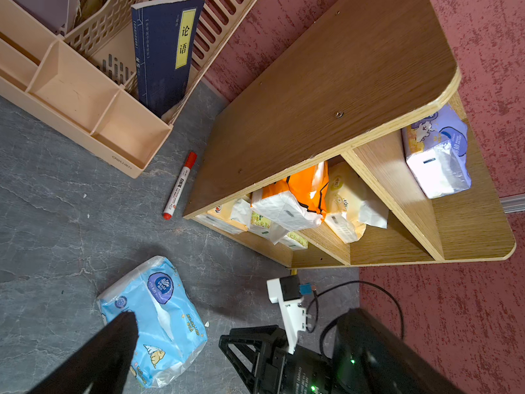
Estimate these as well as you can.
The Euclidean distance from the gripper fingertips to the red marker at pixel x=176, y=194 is 13.6 inches.
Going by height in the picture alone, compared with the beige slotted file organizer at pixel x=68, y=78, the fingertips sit lower.
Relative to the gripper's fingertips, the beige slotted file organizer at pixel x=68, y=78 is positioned 9.9 inches left, 3.3 inches up and 11.6 inches forward.
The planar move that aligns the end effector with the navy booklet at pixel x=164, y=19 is 4.3 inches left and 6.1 inches up.
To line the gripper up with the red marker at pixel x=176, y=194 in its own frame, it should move 4.9 inches left and 3.8 inches down.
